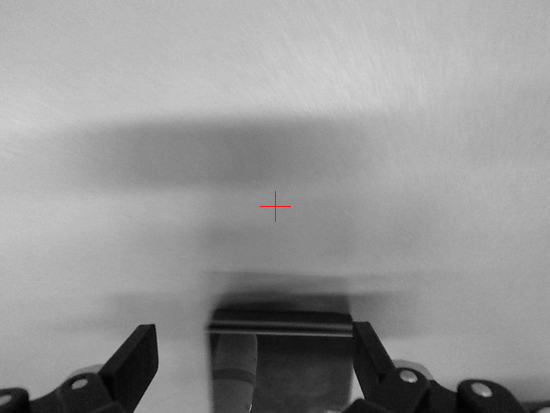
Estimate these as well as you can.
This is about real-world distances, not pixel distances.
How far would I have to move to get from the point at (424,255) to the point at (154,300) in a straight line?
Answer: about 128 mm
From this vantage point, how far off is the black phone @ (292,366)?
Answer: about 159 mm
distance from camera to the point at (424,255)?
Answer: about 148 mm
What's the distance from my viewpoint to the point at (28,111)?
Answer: about 137 mm
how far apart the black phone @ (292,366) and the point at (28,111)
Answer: about 162 mm
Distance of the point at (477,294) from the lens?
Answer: about 153 mm
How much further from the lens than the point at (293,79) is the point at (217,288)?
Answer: about 26 mm
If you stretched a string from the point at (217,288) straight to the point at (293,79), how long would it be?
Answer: about 98 mm
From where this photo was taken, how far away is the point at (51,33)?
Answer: about 128 mm
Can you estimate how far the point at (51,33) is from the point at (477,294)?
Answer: about 212 mm
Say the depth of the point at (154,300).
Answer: about 159 mm
